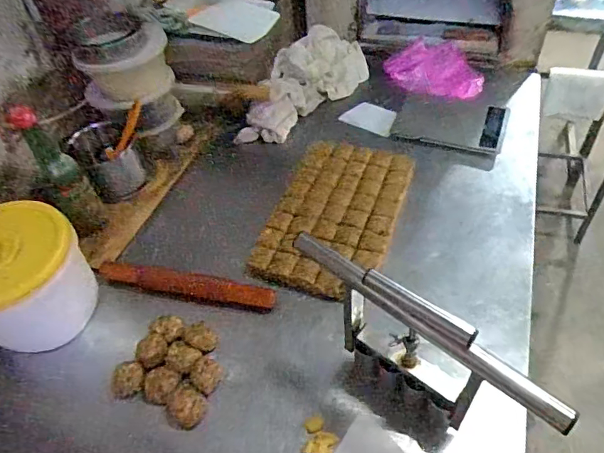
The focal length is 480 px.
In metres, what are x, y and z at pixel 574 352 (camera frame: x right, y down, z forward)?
(0.929, 0.431, 1.597)

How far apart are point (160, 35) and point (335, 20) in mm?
465

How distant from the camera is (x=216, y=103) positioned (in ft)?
3.63

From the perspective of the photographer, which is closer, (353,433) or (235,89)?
(353,433)

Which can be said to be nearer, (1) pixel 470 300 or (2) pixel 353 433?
(2) pixel 353 433

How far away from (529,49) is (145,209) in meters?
0.97

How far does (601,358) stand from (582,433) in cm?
30.3

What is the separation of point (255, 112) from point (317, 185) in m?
0.27

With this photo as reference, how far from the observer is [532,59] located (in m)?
1.16

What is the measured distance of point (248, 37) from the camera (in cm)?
103.2

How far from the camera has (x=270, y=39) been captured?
3.994ft

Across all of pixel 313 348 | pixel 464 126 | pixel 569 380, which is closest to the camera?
pixel 313 348

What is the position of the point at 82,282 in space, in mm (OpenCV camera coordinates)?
(-348, 89, 796)

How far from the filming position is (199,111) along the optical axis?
1104mm

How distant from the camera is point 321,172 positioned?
0.97m

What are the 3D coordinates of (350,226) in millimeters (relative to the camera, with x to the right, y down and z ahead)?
(87, -1, 850)

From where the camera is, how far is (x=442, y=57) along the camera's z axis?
1196mm

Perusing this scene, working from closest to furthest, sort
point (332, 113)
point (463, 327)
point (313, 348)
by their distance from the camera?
point (463, 327), point (313, 348), point (332, 113)

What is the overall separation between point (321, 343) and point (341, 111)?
597 millimetres

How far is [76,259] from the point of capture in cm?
78.1

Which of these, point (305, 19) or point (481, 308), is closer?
point (481, 308)

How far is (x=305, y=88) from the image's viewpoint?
116.7 cm

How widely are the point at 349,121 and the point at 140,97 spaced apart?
45.3 centimetres
